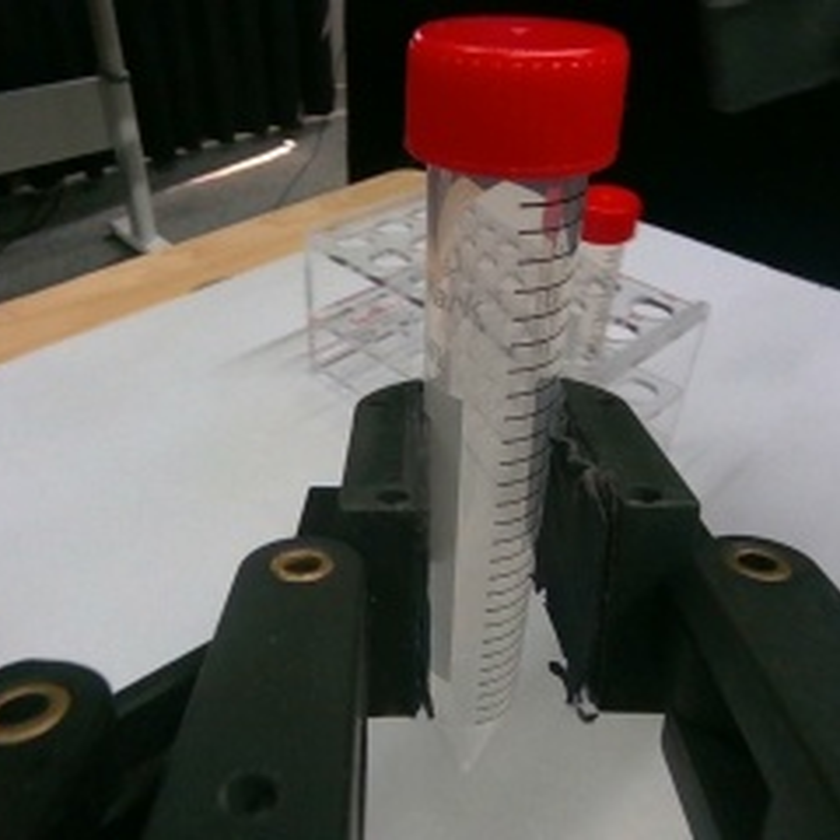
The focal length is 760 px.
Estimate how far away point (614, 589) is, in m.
0.075
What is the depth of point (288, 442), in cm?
33.3
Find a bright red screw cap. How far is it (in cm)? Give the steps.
Position in the image: (512, 78)
Edge pixels: (407, 98), (621, 98)
Span in pixels = 621 − 407 = 214 px
True span ≈ 1.8 cm
Depth = focal length × true span ÷ span in pixels = 760 × 1.8 ÷ 214 = 6.4 cm
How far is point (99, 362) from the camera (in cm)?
37.7
